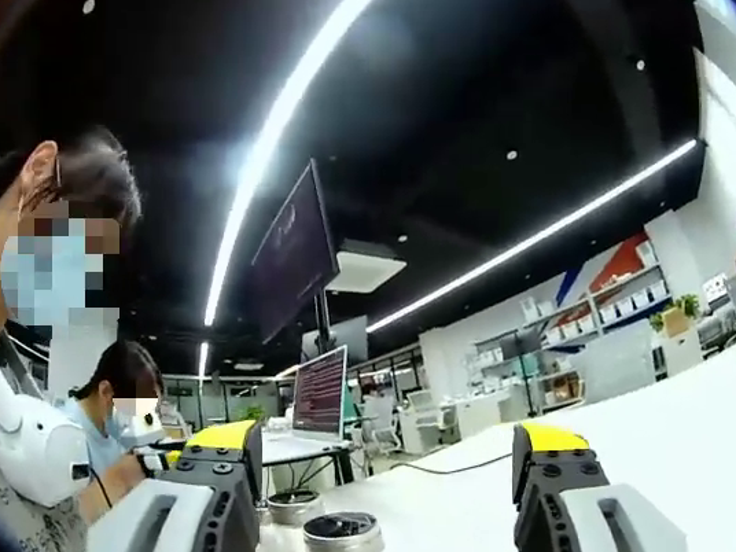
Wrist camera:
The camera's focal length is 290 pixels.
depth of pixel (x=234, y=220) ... 236.3 cm
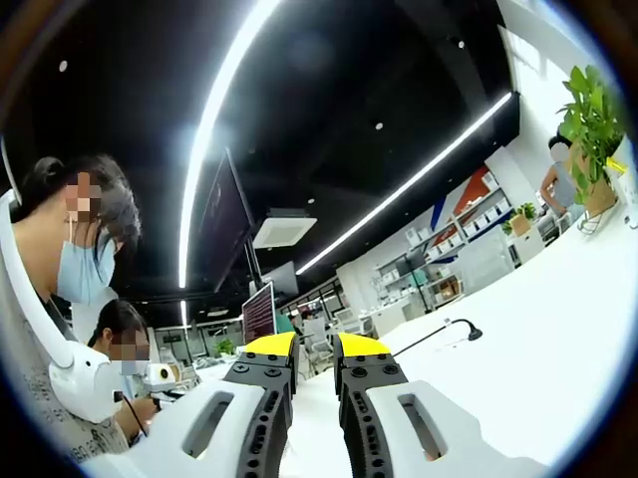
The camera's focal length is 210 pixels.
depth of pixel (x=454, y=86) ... 182.1 cm
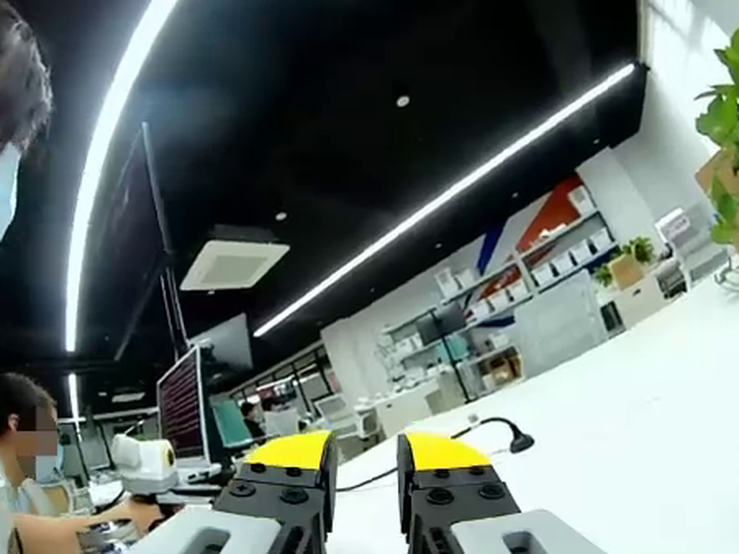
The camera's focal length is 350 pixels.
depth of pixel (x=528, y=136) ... 311.4 cm
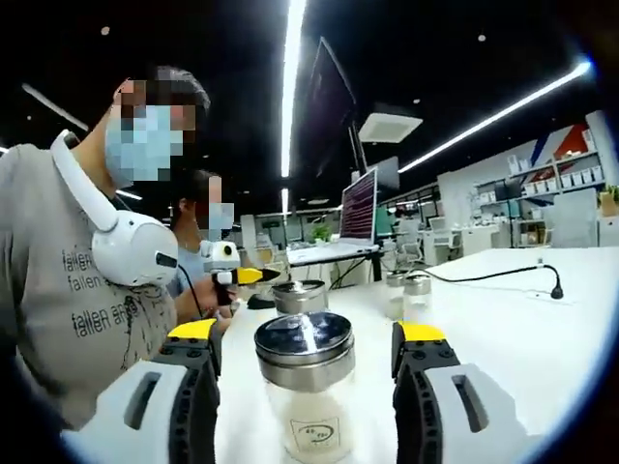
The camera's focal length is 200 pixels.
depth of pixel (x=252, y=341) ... 30.9 cm
